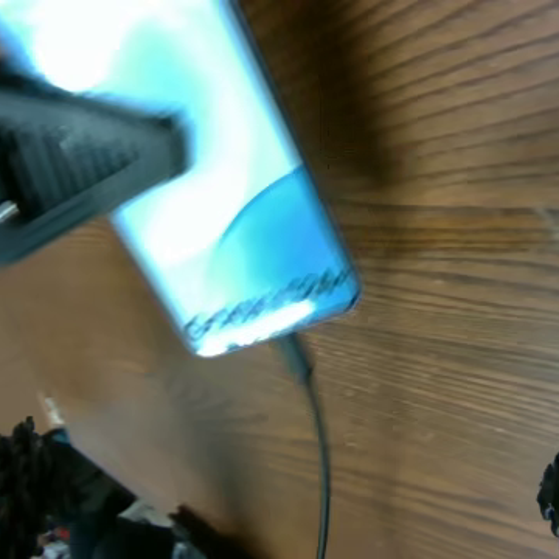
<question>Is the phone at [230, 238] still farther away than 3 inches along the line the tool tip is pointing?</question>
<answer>Yep.</answer>
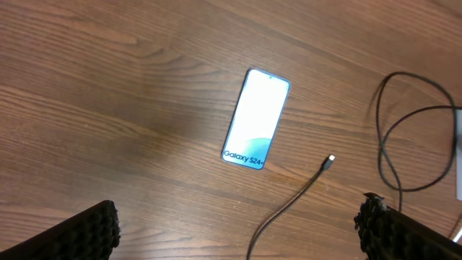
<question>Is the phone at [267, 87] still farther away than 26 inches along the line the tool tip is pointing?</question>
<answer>Nope.</answer>
